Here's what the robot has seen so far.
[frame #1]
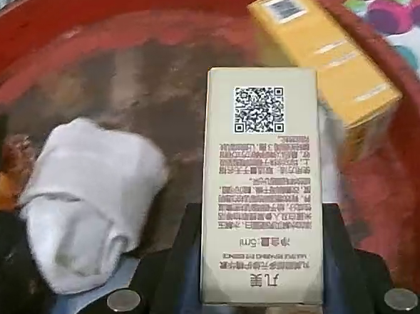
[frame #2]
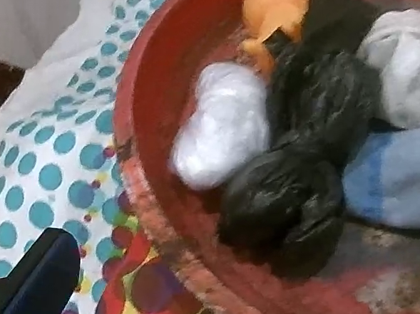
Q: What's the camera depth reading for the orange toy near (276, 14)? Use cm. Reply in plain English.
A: Approximately 23.6 cm.
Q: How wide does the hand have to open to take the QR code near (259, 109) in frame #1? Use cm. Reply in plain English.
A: Something like 1.3 cm.
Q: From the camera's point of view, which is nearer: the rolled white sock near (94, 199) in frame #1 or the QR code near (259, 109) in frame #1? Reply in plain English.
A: The QR code is closer to the camera.
